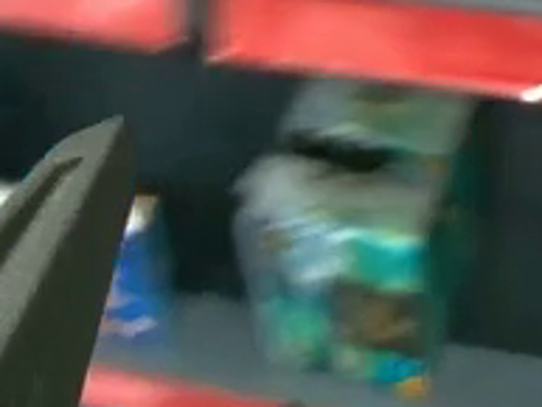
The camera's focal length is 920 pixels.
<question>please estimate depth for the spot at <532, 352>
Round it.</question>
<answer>75 cm</answer>
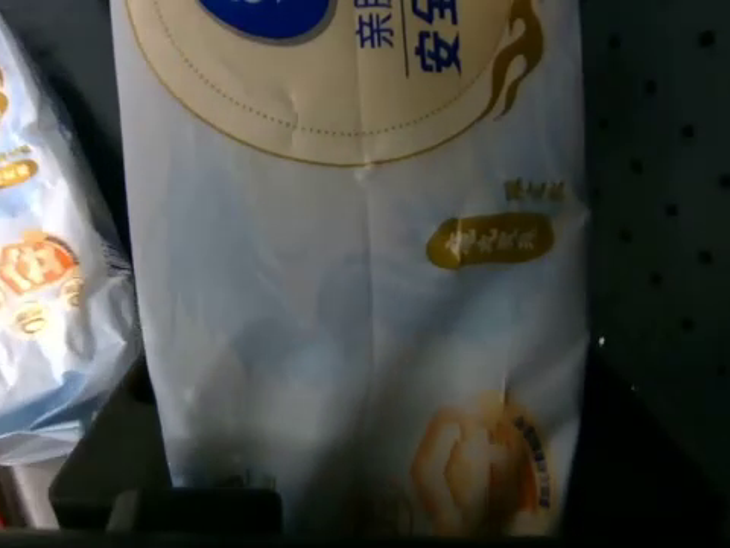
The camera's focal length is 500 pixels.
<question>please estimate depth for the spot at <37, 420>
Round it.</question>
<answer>13 cm</answer>
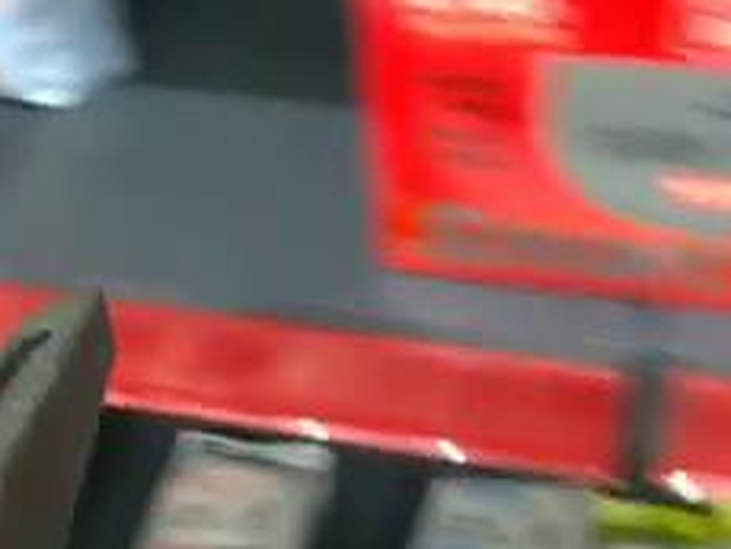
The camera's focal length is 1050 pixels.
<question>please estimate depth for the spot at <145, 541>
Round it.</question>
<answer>75 cm</answer>
